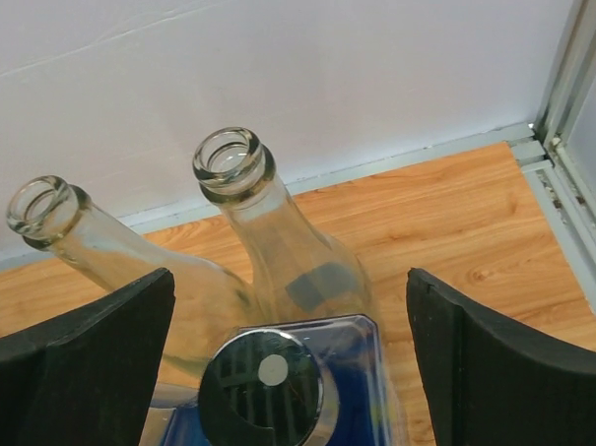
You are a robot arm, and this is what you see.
side-to-side offset of the blue bottle from fingertips
In cm, please.
0.3 centimeters to the right
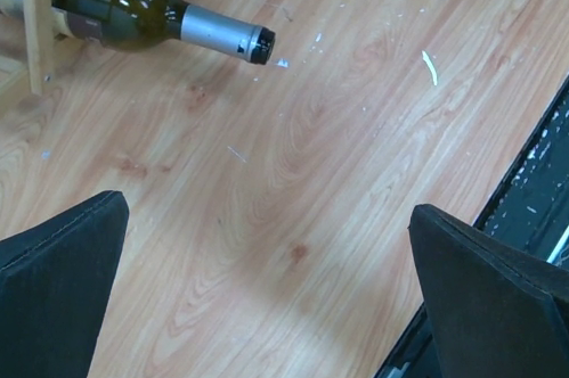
side-to-side offset of the bottle at (120, 8) from fingertips
A: 11.0 centimeters to the right B: 11.0 centimeters to the left
B: 11.0 centimeters to the left
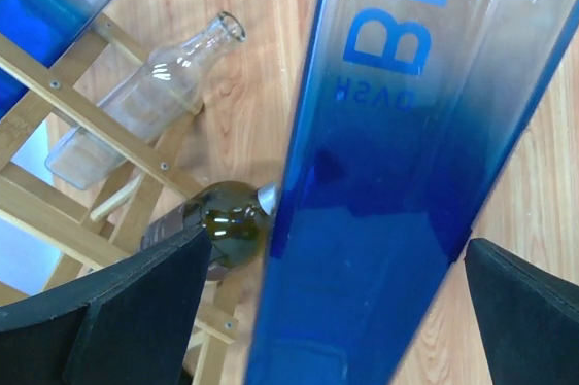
side-to-side offset of the bottle at (229, 208) from fingertips
A: 8.6 centimeters to the left B: 8.6 centimeters to the right
A: 8.6 centimeters to the left
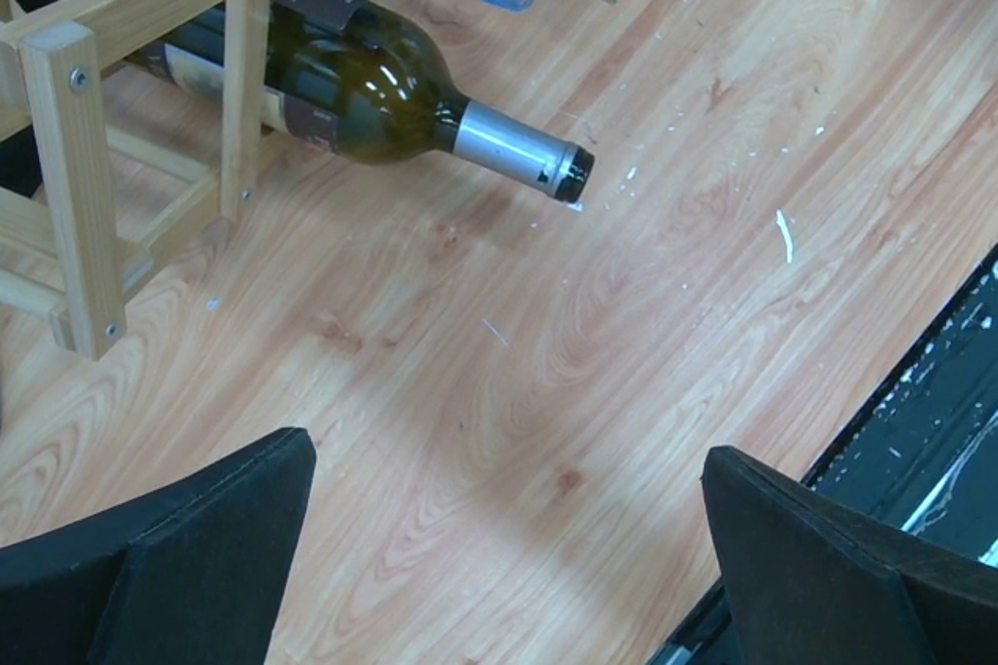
side-to-side offset of the bottle at (365, 98) from fingertips
A: 7.0 centimeters to the left B: 7.0 centimeters to the right
A: 7.0 centimeters to the left
